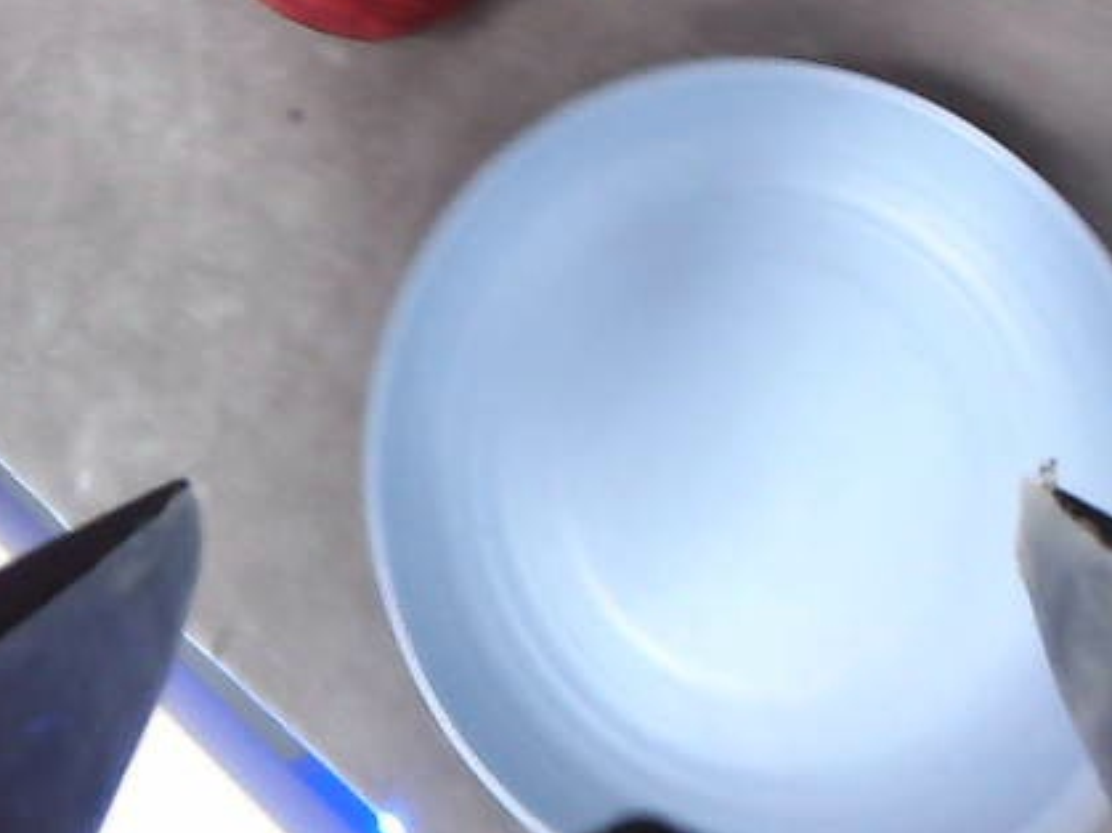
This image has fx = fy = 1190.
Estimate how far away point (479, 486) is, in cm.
33.2
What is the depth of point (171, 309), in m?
0.377
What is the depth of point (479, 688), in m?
0.316
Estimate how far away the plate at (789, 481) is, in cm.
29.4
